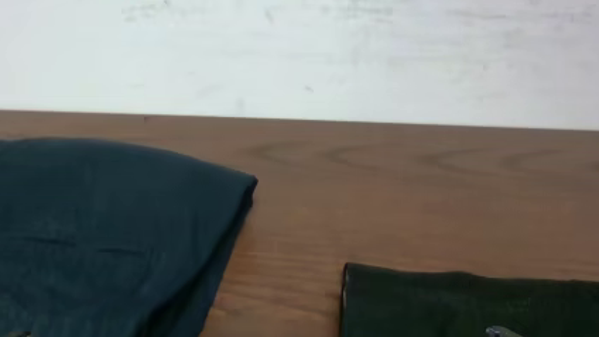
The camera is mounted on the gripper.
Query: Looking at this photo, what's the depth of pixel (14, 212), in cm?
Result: 32cm
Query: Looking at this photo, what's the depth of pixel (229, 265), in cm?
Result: 35cm
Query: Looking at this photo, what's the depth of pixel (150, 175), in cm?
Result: 37cm
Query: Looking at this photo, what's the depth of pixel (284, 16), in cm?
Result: 54cm
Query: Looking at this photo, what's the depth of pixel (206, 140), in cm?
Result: 55cm
